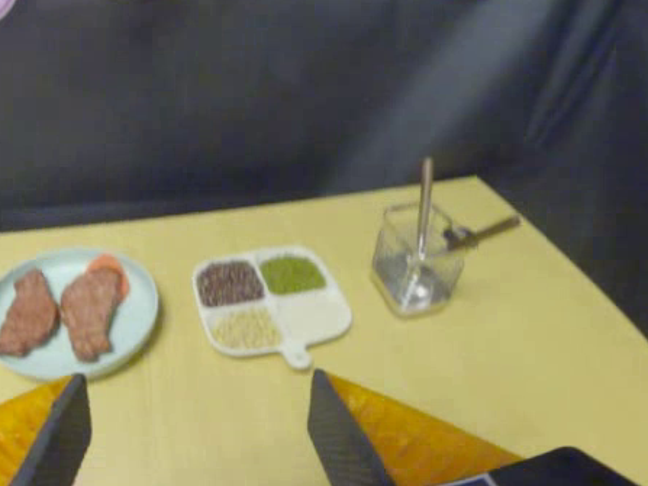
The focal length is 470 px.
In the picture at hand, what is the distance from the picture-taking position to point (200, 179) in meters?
0.752

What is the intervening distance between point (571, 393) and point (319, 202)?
490mm

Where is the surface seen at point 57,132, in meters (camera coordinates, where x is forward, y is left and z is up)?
(0.615, 0.397, 0.188)

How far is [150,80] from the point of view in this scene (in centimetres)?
61.9

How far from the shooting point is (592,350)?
0.487 m

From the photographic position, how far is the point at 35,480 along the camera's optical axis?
7.6 cm

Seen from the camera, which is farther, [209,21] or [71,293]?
[209,21]

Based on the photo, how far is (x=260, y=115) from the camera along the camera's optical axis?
71.6 centimetres

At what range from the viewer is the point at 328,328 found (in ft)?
1.631

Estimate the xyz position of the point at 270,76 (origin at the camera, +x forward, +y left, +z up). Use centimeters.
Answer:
(68.1, 7.4, 29.0)

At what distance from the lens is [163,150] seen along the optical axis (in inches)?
27.44

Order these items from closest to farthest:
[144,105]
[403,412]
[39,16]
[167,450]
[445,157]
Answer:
[403,412] < [167,450] < [39,16] < [144,105] < [445,157]

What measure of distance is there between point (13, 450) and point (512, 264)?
64.9 cm

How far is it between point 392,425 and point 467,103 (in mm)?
801

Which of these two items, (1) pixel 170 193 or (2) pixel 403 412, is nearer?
(2) pixel 403 412

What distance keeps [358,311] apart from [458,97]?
19.58 inches

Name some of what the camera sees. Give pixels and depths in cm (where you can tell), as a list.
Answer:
- clear glass [416,258]
- light blue plate [142,309]: 48.8 cm
- yellow table [547,354]: 48.8 cm

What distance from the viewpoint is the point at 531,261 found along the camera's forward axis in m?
0.641
